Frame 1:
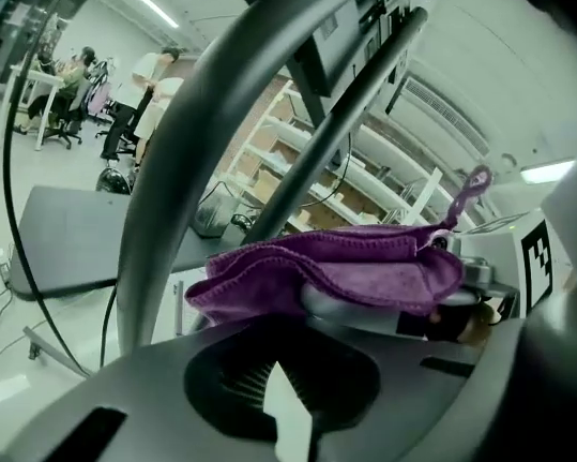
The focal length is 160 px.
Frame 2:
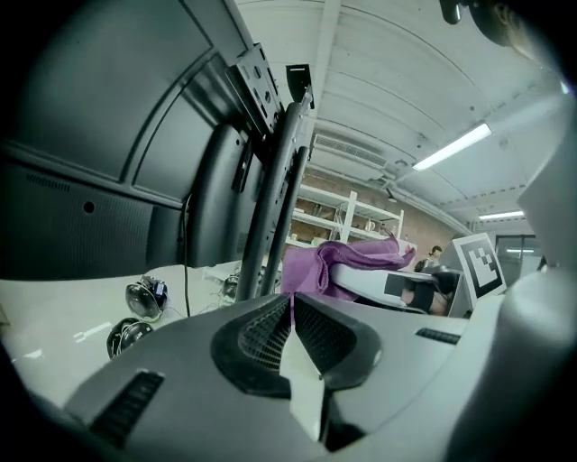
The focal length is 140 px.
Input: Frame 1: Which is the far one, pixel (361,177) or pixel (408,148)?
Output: pixel (408,148)
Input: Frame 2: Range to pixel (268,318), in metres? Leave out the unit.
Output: 0.08
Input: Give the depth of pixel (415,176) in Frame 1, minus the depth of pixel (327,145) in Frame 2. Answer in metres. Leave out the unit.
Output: -0.43
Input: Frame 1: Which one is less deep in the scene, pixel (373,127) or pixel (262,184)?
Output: pixel (262,184)
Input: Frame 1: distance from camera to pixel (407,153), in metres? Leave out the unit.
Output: 2.02
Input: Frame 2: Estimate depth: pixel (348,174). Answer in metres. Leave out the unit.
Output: 2.58
